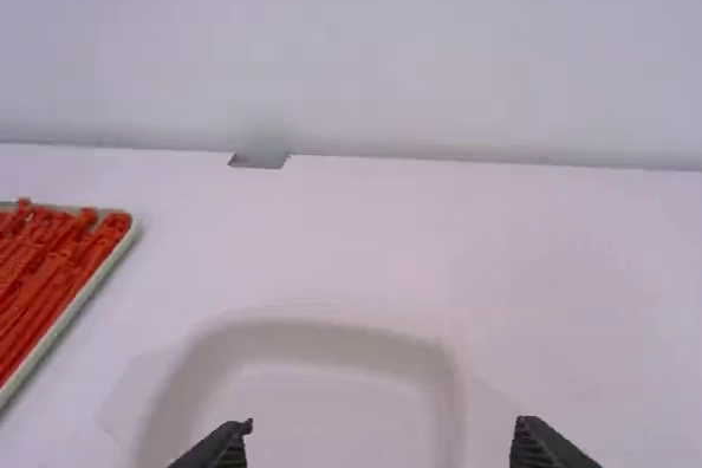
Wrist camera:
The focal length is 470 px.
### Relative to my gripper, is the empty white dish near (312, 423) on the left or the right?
Left

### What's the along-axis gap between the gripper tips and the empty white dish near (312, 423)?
Roughly 0.157 m

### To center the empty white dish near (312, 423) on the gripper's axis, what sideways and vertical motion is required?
0.045 m left, 0.144 m down

